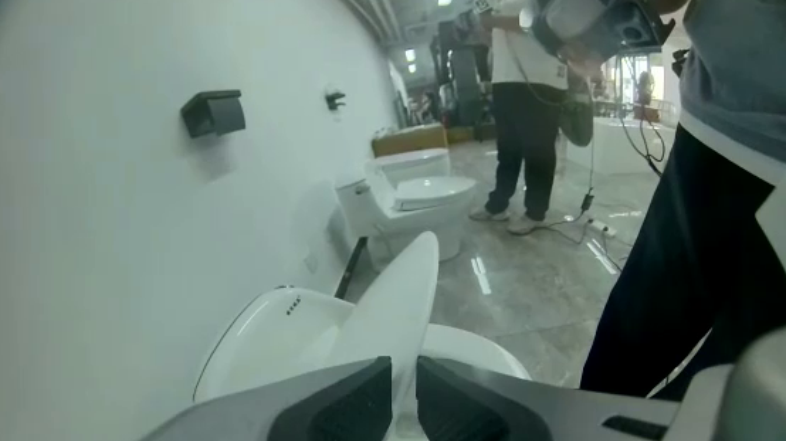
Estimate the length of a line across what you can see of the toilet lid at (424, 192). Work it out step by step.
True span: about 41.4 cm
Opposite edges: (396, 197), (474, 184)
Span in the image = sqrt((474 - 396)^2 + (197 - 184)^2) = 79 px
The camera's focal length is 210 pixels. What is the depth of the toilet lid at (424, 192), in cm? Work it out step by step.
Depth = focal length * true span / span in the image = 210 * 41.4 / 79 = 110.1 cm
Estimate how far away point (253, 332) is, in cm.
34.0
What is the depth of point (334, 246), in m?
1.231
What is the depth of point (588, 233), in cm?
116.0
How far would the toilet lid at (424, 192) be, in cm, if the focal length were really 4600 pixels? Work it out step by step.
Depth = focal length * true span / span in the image = 4600 * 41.4 / 79 = 2410.6 cm
